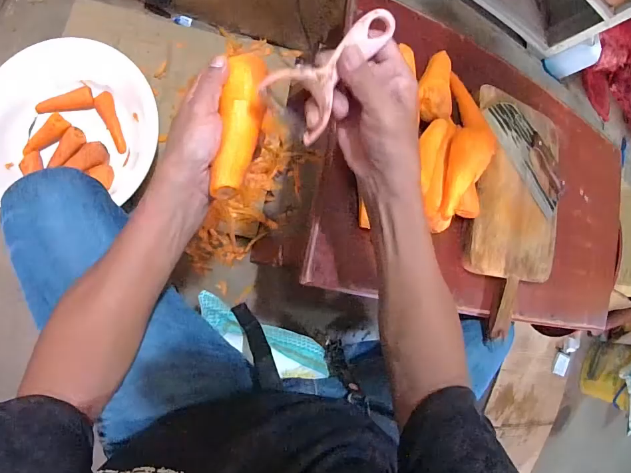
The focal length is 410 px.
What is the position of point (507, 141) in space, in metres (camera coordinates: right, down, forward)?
(0.324, -0.140, 0.604)

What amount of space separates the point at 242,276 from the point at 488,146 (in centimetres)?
59.0

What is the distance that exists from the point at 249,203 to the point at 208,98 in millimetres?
535

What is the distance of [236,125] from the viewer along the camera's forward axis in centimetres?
35.0

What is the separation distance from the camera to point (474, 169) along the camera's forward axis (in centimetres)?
50.8

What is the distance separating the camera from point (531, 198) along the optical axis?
2.072ft

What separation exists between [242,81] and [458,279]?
16.80 inches

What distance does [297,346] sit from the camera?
612mm

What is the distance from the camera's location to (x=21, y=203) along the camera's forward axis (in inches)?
12.64

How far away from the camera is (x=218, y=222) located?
0.855 m

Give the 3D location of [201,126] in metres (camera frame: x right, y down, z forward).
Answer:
(-0.096, -0.095, 0.330)

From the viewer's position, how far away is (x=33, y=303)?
34.4 centimetres

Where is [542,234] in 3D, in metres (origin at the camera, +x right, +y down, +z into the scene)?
(0.411, 0.007, 0.647)

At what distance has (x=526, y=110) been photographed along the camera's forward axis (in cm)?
62.4

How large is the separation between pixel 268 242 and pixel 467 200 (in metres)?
0.487

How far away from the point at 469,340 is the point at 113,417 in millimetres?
534

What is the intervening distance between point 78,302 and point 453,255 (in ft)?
1.669

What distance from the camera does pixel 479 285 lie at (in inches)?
23.88
